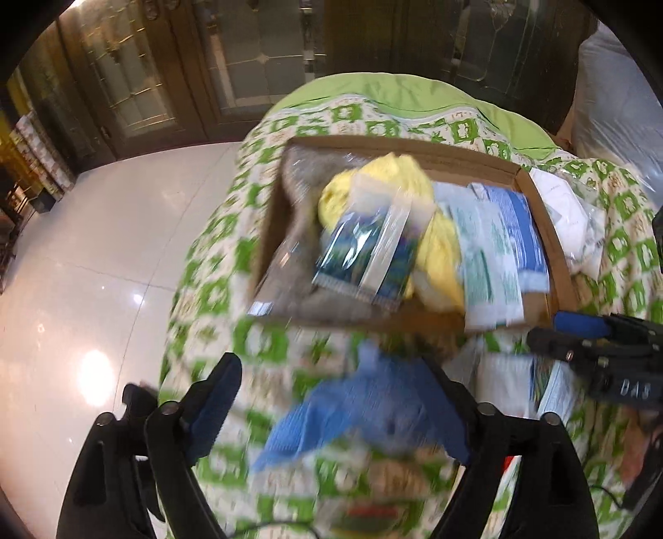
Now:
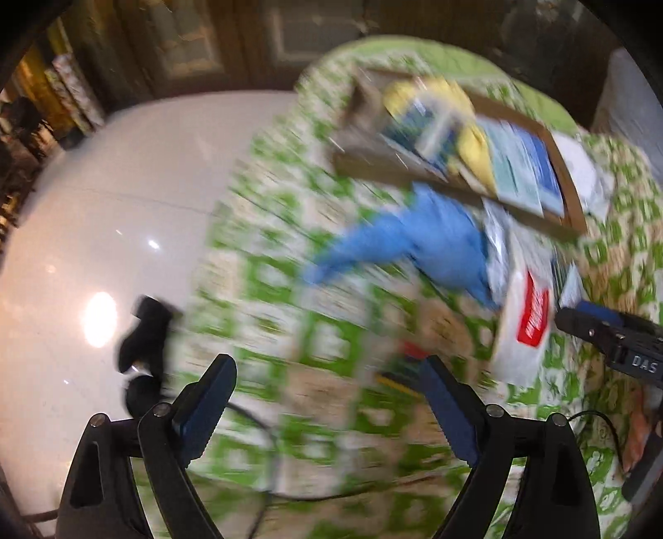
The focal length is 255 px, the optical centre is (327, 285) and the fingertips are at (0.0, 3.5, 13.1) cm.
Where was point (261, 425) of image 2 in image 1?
out of view
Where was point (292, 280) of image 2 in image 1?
[237, 467]
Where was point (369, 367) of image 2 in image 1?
[325, 524]
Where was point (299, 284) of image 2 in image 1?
[244, 471]
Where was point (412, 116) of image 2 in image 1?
[351, 234]
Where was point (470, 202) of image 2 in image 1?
[430, 336]
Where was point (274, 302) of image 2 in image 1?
[224, 487]
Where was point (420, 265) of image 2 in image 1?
[370, 433]
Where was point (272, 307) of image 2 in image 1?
[225, 490]
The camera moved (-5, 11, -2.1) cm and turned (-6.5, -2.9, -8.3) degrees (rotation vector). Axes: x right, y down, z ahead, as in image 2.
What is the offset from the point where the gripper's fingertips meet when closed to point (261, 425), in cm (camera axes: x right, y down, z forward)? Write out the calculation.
In image 1: out of view, so can't triangulate
Estimated depth ≈ 16.1 cm
Right of the camera ≈ -4.8 cm
Down from the camera ≈ 10.1 cm
Offset = (right, down, depth) - fingertips = (-4.8, 10.1, 16.1) - (0.0, 3.5, 13.1) = (-4.8, 6.6, 3.0) cm
Is that point where the fingertips would close? no
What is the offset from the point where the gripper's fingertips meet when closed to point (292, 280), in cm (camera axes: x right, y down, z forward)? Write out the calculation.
In image 1: (237, 467)
Lens distortion: too large to triangulate
Estimated depth ≈ 18.4 cm
Right of the camera = (x - centre x) × depth / focal length = (292 - 327) × 18.4 / 255 = -2.5 cm
Down from the camera = (y - centre y) × depth / focal length = (280 - 285) × 18.4 / 255 = -0.4 cm
Offset = (right, down, depth) - fingertips = (-2.5, -0.4, 18.4) - (0.0, 3.5, 13.1) = (-2.5, -3.9, 5.3) cm
Is that point where the fingertips would close? no
